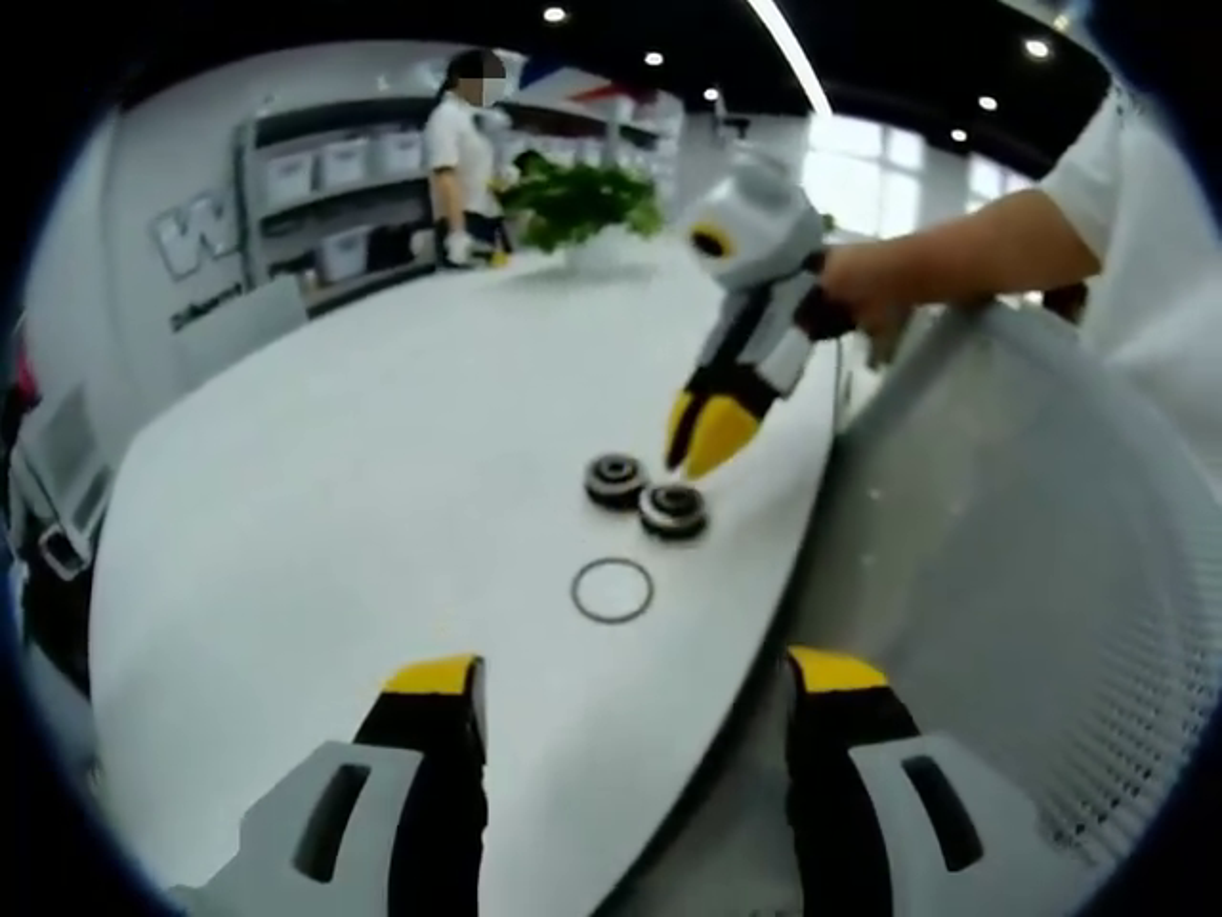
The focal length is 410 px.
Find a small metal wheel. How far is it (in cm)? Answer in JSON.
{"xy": [617, 478], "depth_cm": 26.6}
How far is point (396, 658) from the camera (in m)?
0.178
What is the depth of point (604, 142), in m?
2.626
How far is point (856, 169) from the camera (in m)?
3.004
